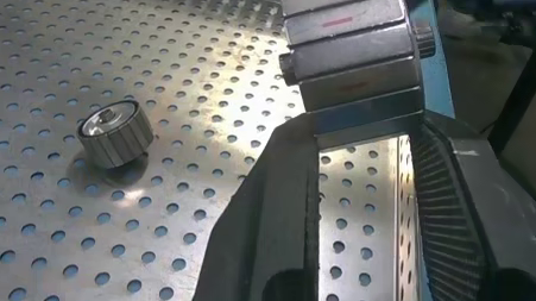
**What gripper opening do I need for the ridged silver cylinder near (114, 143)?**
0.033m

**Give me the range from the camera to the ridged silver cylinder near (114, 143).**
0.230m

